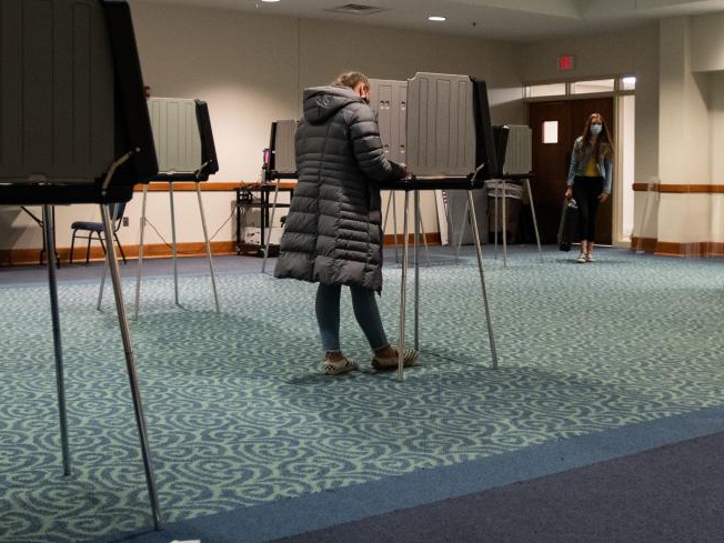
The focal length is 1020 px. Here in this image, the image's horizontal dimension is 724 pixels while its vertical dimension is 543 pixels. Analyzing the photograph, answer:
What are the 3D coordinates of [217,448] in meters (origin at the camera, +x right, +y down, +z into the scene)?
(-0.56, 0.68, 4.00)

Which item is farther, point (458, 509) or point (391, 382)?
point (391, 382)

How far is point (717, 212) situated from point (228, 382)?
31.7 feet

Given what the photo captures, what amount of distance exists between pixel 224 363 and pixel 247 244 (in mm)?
7303

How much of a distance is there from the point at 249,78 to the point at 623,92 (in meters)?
5.33

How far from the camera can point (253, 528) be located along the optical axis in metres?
3.09

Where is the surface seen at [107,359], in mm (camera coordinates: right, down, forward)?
(-1430, 491, 5849)

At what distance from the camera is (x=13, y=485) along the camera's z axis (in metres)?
3.55

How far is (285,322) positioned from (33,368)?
6.69 ft

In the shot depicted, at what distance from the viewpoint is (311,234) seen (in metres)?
5.13

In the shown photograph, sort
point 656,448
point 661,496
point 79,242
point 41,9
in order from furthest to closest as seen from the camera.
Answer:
1. point 79,242
2. point 656,448
3. point 661,496
4. point 41,9

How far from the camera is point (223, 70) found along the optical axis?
1307 centimetres

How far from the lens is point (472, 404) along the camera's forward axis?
4.68 meters

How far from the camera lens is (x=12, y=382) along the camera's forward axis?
522cm

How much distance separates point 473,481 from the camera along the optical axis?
353cm

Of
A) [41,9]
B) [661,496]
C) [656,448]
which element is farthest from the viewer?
[656,448]

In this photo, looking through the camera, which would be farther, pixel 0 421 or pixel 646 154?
pixel 646 154

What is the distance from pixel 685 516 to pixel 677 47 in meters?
10.9

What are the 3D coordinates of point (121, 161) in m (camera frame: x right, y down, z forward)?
(-0.66, -0.30, 2.85)

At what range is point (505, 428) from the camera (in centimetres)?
427

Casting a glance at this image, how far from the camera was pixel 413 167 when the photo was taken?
526 centimetres

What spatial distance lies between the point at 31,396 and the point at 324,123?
1907 mm

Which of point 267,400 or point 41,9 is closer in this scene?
point 41,9
